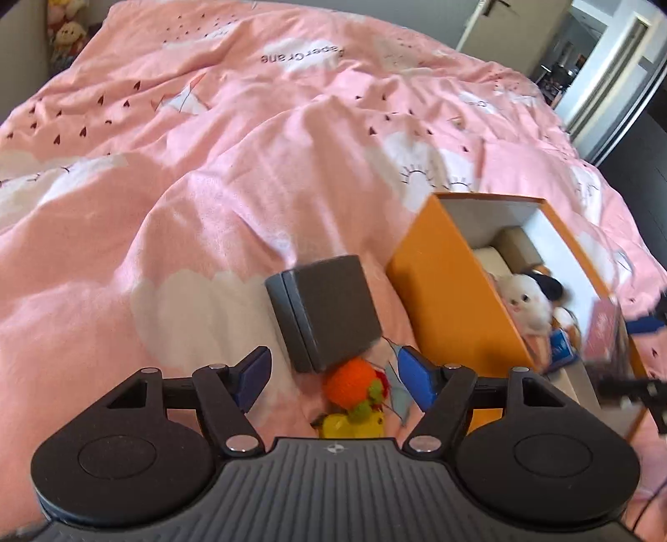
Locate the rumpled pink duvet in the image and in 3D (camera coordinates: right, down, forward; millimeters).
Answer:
(187, 187), at (-128, -79, 244)

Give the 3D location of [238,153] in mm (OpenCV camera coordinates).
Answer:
(-90, -117, 267)

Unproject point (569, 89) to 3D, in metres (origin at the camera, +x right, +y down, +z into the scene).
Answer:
(2.590, -2.068, 2.190)

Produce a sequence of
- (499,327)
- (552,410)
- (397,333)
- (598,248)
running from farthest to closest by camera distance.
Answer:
(598,248)
(397,333)
(499,327)
(552,410)

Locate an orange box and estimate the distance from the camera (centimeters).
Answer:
(446, 287), 25.3 centimeters

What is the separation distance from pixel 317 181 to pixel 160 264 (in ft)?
0.545

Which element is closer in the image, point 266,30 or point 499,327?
point 499,327

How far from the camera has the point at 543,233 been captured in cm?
34.4

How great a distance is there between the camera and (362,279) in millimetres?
249

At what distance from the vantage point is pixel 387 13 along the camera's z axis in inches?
54.02

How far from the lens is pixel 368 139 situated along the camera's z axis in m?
0.387

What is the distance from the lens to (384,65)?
2.184ft

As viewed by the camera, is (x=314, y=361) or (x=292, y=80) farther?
(x=292, y=80)

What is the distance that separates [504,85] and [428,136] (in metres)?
0.843

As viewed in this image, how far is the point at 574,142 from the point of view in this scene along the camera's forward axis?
1558 millimetres

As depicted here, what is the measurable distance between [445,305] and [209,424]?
0.228m

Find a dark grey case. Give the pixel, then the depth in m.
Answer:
(329, 311), 0.218 m

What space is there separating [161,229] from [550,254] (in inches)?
17.15

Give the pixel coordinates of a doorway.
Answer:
[604, 62]

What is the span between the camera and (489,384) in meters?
0.088

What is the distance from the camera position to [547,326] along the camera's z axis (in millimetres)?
275
